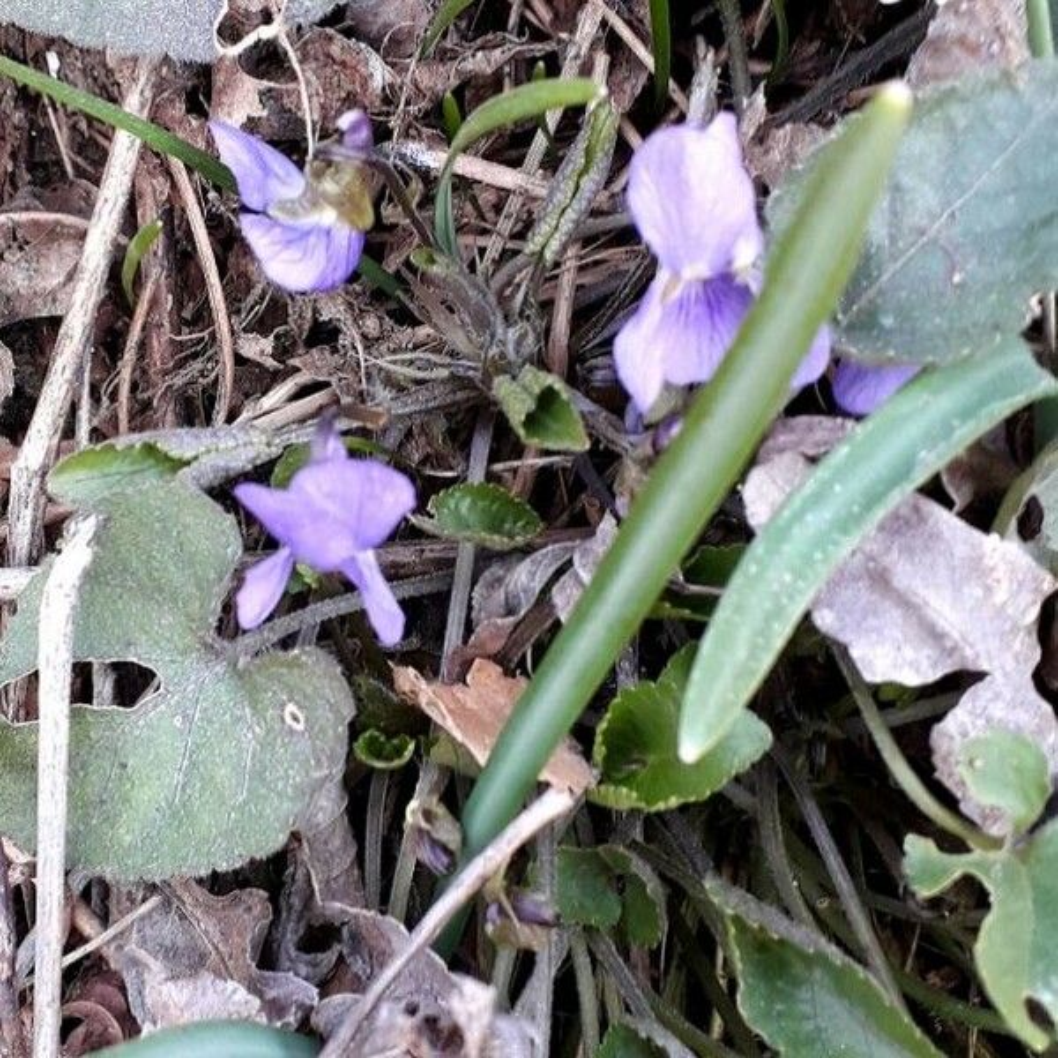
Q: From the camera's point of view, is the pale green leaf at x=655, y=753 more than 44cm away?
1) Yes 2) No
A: 2)
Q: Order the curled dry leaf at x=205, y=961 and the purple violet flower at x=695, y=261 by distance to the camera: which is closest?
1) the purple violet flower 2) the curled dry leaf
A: 1)
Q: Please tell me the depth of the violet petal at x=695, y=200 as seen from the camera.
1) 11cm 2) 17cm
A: 2)
